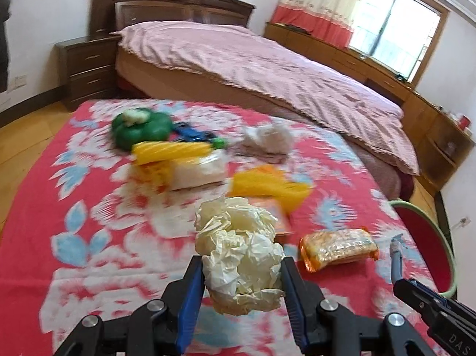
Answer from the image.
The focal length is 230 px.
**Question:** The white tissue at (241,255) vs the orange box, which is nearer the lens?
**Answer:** white tissue

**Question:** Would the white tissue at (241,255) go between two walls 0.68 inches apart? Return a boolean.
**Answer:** False

